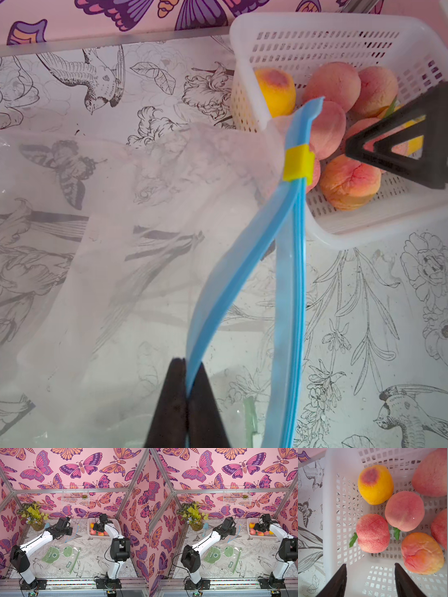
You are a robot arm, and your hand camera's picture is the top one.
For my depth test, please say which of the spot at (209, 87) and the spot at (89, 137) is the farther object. spot at (209, 87)
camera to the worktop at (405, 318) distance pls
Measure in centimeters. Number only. 41.1
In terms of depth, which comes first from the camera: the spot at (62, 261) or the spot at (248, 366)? spot at (62, 261)
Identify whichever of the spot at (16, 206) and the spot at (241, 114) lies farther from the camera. spot at (241, 114)
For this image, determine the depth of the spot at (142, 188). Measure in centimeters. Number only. 32.1
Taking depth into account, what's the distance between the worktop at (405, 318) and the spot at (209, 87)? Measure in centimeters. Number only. 40.4
